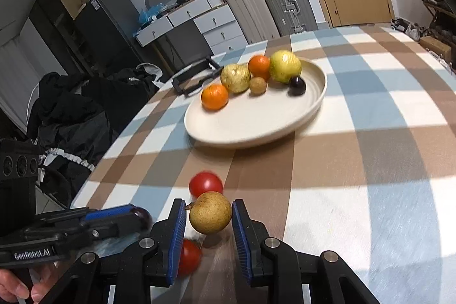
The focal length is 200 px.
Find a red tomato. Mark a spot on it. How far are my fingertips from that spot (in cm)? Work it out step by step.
Where the fingertips would meet: at (209, 212), depth: about 12.9 cm
Red tomato: at (205, 181), depth: about 17.2 cm
Ahead = object depth - fingertip depth = 17.2 - 12.9 = 4.3 cm
Right of the fingertips: about -0.4 cm
Down from the fingertips: about -1.6 cm
Straight-line distance = sqrt(ahead^2 + right^2 + down^2) = sqrt(4.3^2 + (-0.4)^2 + (-1.6)^2) = 4.6 cm
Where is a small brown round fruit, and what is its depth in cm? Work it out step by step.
Pixel: (210, 213)
Edges: (194, 204), (228, 223)
Size in pixels = sqrt((228 - 194)^2 + (223 - 204)^2) = 39 px
Actual size: about 2.4 cm
Depth = focal length * actual size / size in pixels = 200 * 2.4 / 39 = 12.3 cm
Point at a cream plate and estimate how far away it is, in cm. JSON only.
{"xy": [249, 120], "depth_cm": 24.2}
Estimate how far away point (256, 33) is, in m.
1.449
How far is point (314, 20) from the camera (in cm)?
117.3
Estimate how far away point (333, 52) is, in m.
0.271
